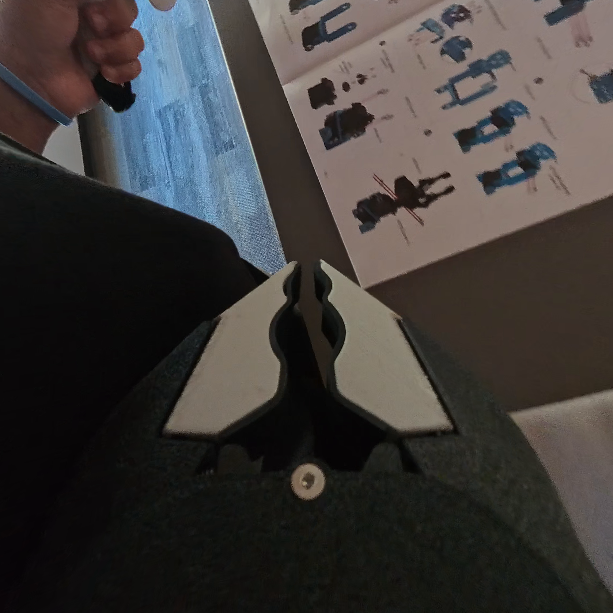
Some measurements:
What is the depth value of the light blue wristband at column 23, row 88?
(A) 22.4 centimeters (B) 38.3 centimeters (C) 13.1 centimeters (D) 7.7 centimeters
A
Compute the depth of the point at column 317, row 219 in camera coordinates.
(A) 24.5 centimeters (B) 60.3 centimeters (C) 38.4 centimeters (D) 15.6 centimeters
A
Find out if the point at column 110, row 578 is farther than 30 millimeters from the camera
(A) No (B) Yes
B
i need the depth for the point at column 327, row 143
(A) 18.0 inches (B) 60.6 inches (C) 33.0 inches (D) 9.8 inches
D
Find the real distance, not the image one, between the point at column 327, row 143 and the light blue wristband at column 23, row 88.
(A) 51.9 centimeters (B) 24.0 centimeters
B
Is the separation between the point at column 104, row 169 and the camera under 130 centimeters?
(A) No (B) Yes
A
